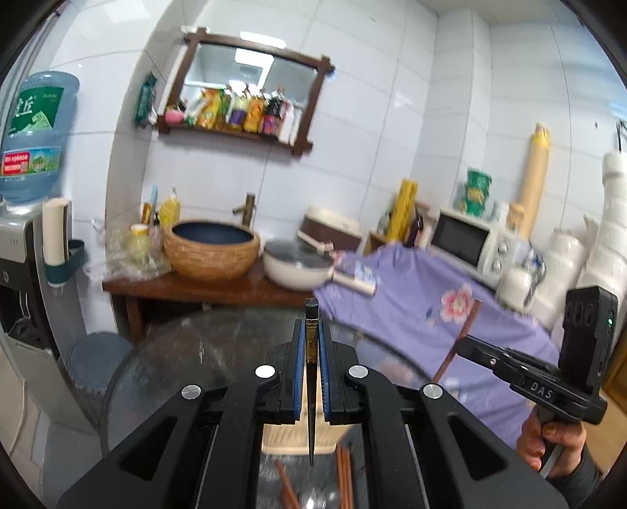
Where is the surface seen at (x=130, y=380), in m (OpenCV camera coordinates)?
(-0.366, 0.234, 0.335)

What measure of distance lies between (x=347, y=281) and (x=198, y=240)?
2.110ft

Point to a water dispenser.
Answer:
[24,274]

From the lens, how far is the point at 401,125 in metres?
1.238

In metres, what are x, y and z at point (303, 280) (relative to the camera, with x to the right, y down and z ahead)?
(-0.033, 0.062, 0.874)

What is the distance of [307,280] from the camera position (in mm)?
880

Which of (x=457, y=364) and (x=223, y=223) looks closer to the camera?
(x=457, y=364)

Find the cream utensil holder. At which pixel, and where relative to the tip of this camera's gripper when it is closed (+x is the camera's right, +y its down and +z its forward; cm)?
(290,437), offset (-3.4, 22.8, 16.3)

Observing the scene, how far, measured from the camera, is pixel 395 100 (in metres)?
1.156

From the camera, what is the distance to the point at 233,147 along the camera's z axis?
3.250 feet

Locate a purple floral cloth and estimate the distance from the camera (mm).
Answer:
(423, 313), 904 mm

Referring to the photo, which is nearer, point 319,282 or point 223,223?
point 319,282

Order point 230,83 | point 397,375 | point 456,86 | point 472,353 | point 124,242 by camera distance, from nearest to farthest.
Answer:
point 472,353, point 397,375, point 124,242, point 230,83, point 456,86

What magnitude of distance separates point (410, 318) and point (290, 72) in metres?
1.272

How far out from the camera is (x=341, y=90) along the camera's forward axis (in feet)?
3.413

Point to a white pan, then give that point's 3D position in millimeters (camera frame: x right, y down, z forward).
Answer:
[298,266], at (-51, 12, 841)

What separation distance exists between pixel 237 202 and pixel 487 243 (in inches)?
45.45

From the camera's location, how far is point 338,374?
86mm

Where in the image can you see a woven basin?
[212, 249]

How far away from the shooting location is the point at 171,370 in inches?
16.06

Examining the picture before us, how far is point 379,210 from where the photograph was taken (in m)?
1.419

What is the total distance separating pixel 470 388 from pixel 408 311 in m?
0.401

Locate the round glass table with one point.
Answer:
(188, 360)
